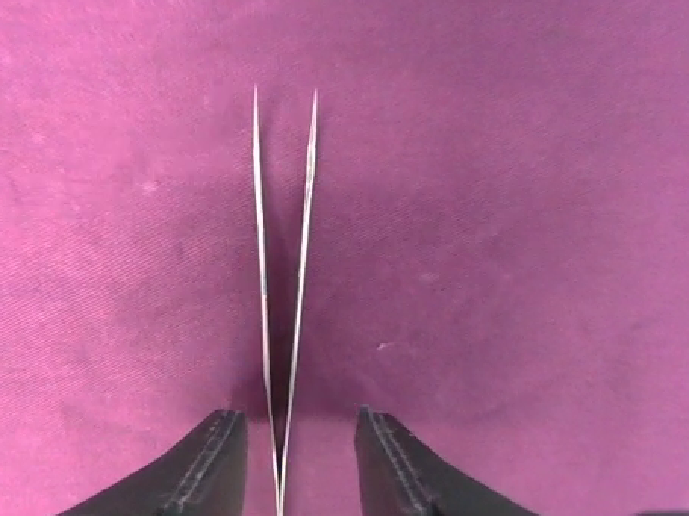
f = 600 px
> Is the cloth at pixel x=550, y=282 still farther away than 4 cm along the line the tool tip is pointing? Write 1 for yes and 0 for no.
0
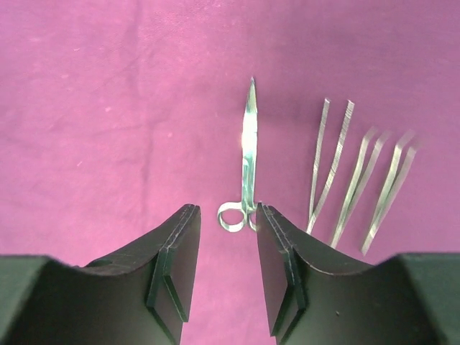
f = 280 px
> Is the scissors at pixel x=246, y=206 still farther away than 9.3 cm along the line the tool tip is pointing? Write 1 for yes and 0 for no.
0
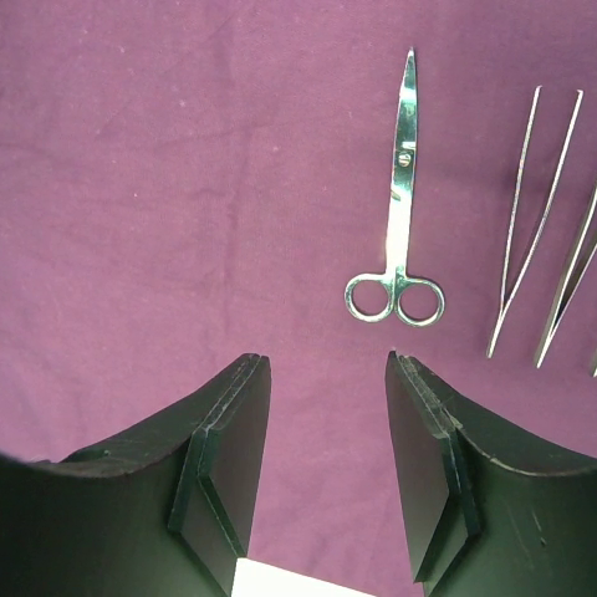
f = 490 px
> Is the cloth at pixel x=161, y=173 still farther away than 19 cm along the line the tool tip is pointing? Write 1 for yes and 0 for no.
0
